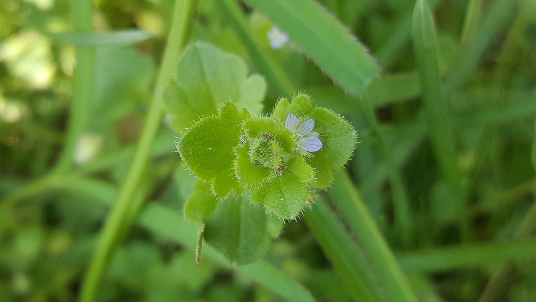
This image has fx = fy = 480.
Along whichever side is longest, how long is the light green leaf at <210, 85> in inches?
About 0.8 in
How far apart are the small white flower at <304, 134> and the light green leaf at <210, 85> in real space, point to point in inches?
About 1.0 in
